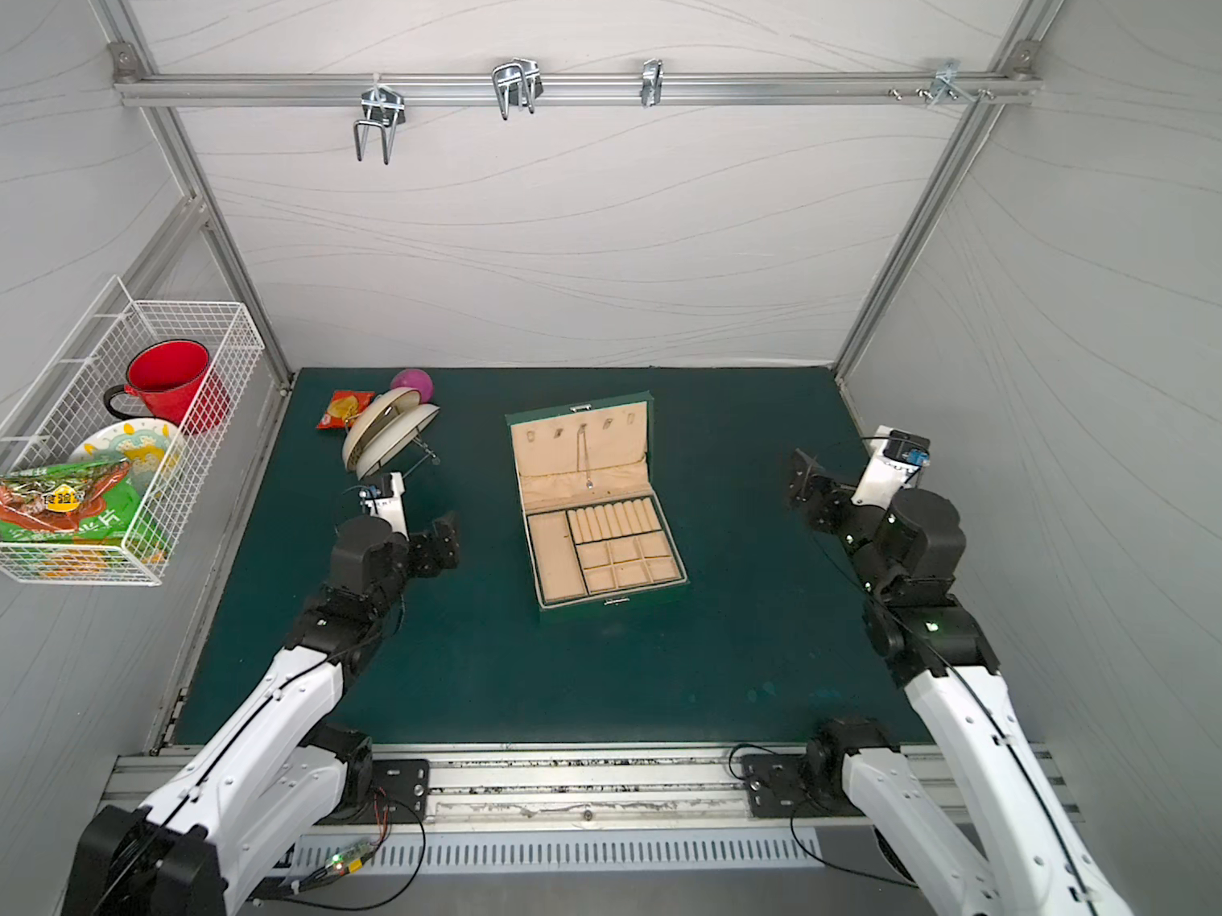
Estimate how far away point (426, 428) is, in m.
1.062
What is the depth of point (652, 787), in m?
0.770
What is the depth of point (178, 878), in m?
0.388
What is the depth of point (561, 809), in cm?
74.0
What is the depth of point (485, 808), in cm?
74.0
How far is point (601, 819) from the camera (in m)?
0.739
